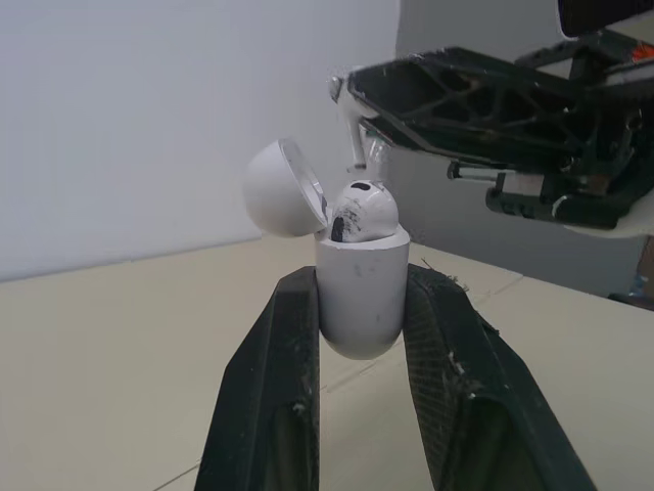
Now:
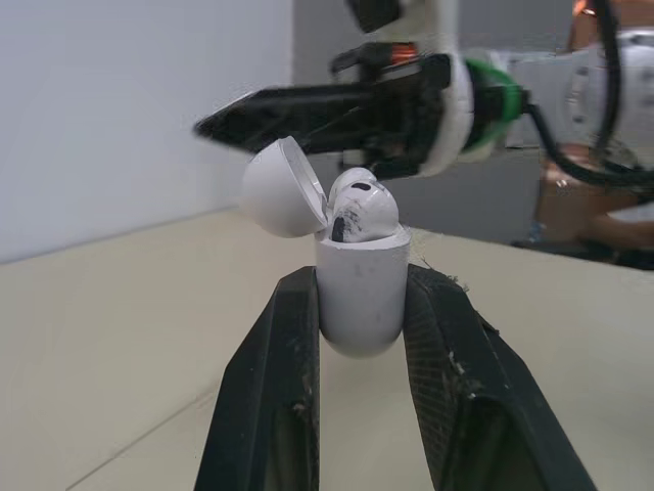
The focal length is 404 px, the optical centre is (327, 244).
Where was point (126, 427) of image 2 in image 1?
hidden
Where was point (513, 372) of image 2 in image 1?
on the gripper
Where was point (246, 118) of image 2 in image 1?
moved
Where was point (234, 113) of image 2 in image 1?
moved
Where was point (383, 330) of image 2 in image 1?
on the gripper
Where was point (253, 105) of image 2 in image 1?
moved
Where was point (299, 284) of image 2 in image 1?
on the gripper
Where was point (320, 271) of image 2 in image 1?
on the gripper
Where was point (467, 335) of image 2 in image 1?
on the gripper
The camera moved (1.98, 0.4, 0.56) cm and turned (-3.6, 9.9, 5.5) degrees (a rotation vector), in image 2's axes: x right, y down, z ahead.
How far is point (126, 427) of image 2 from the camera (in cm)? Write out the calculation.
In image 1: hidden, so can't triangulate
Depth ≈ 26.3 cm
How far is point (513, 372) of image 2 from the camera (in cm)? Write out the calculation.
In image 1: it moves with the camera, so can't triangulate
Depth ≈ 6.2 cm
